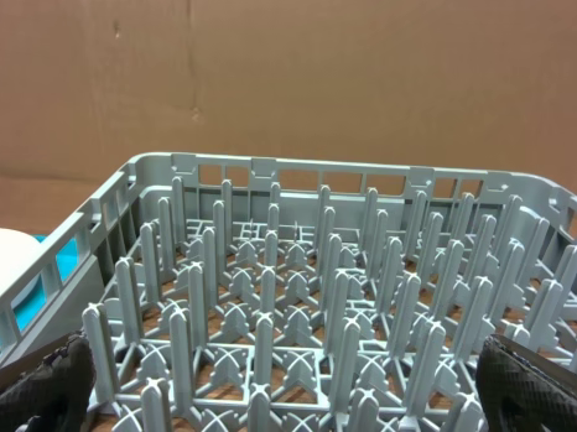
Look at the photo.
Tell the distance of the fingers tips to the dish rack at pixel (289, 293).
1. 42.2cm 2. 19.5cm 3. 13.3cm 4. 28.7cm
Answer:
4.
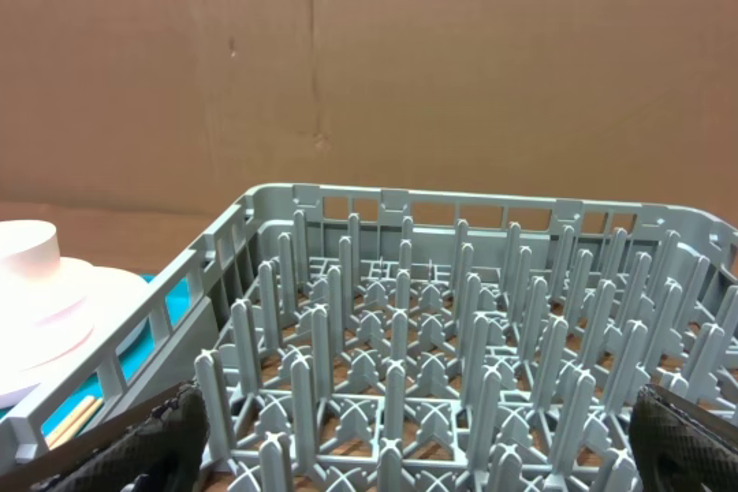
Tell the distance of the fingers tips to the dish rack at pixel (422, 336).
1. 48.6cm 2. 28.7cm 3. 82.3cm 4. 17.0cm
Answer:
2.
